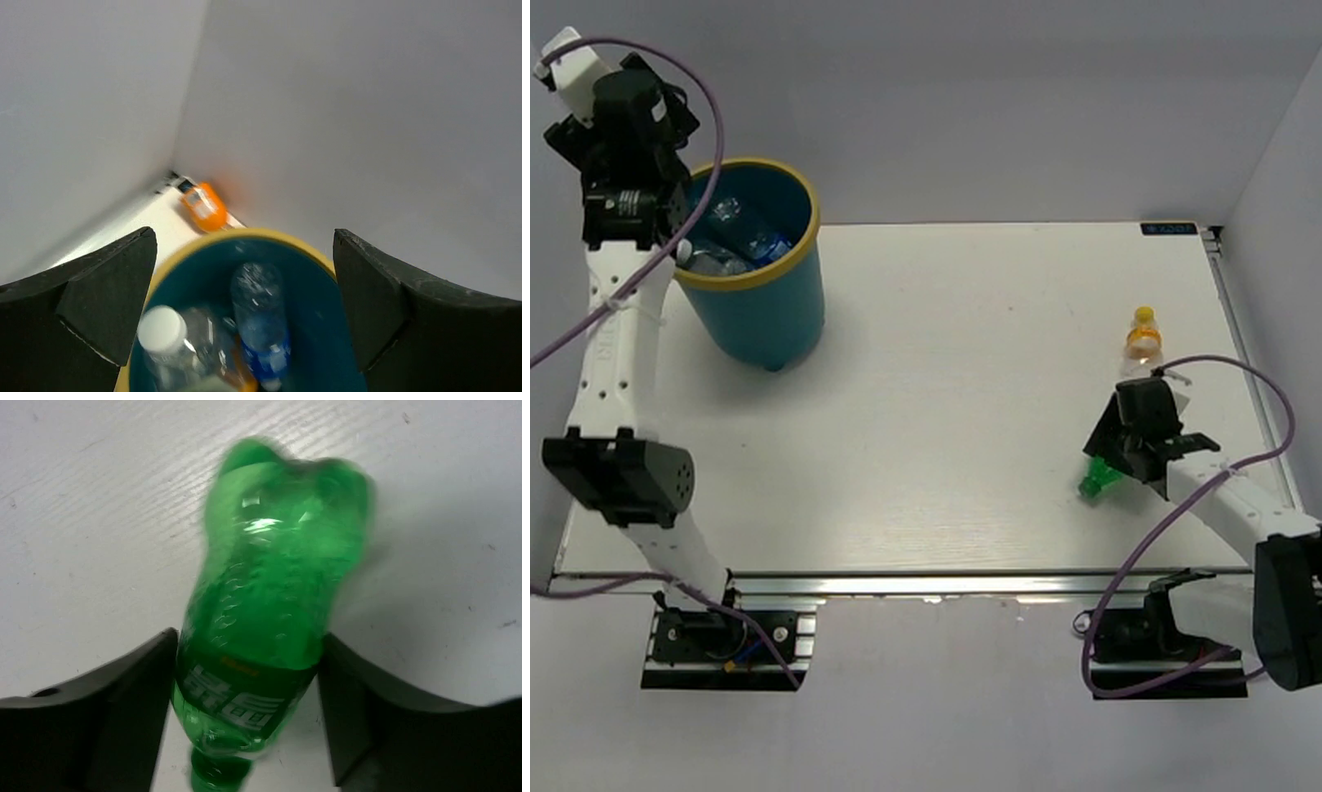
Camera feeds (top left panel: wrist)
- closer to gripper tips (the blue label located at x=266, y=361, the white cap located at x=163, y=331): white cap
